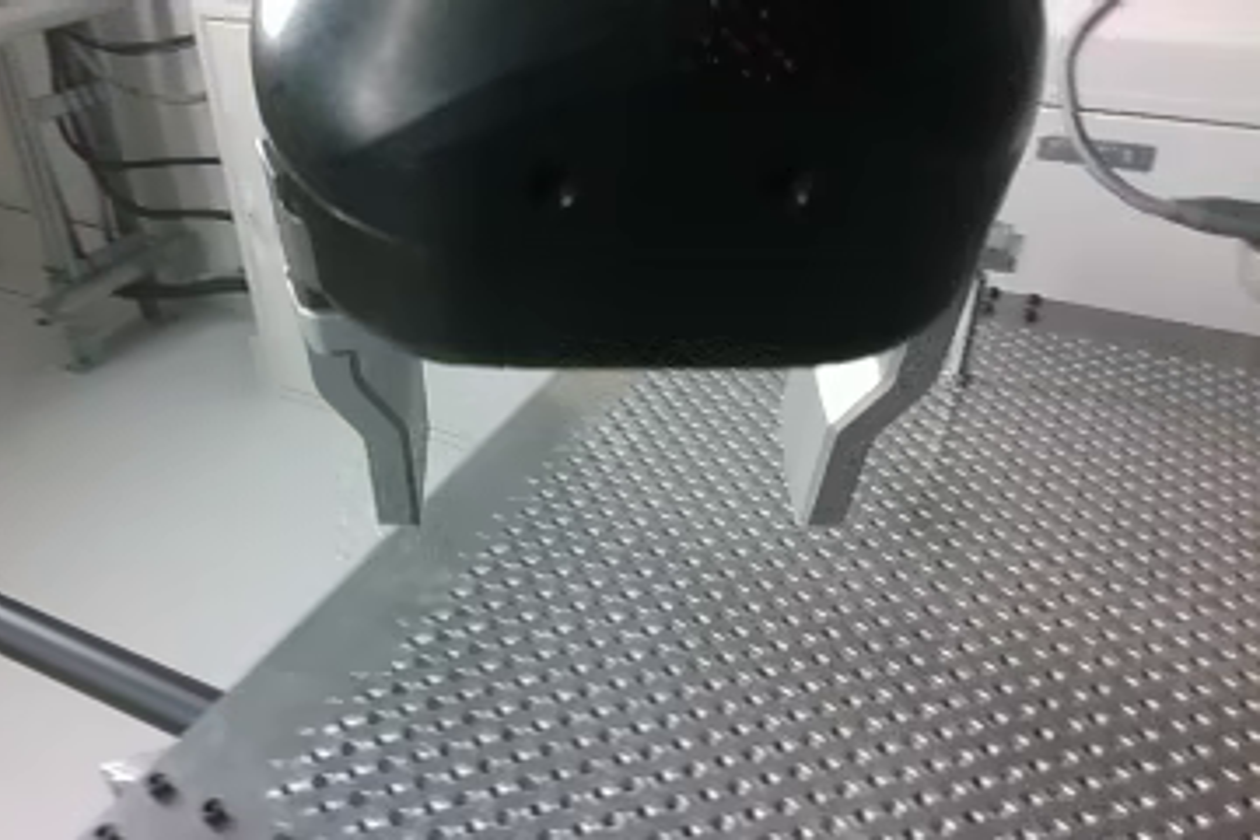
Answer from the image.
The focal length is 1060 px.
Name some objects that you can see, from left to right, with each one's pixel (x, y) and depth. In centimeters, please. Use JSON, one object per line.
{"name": "white cabinet", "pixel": [467, 404], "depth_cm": 182.1}
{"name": "perforated metal plate", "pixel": [1037, 614], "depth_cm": 53.8}

